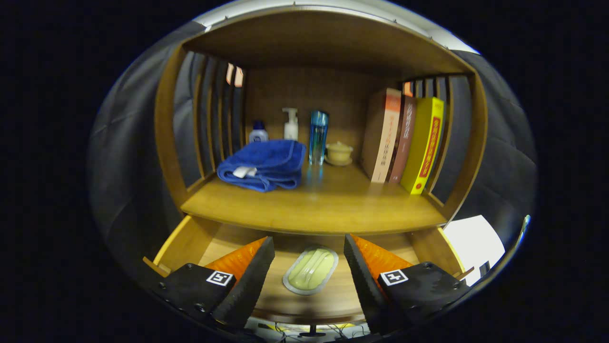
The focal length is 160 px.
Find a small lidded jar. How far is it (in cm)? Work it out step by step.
Location: (339, 152)
Endpoints: (325, 152), (351, 154)
Size in the image = sqrt((351 - 325)^2 + (154 - 152)^2) = 26 px
Physical size: about 8.0 cm
Distance = focal length * physical size / size in the image = 160 * 8.0 / 26 = 49.2 cm
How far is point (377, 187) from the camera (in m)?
0.364
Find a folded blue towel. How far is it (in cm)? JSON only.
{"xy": [264, 165], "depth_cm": 32.0}
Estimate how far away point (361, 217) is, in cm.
25.6
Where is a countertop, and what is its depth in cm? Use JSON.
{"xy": [314, 204], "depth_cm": 28.8}
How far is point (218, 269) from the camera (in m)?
0.073
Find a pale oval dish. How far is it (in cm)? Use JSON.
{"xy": [311, 270], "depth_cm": 23.8}
